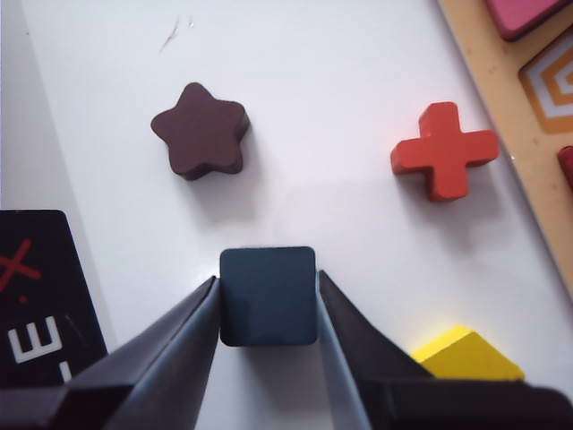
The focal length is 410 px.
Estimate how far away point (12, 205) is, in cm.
19.9
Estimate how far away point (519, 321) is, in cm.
14.3
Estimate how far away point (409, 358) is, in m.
0.075
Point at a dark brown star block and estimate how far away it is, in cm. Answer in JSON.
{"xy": [203, 130], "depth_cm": 14.2}
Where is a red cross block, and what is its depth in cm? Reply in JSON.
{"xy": [442, 151], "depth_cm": 13.7}
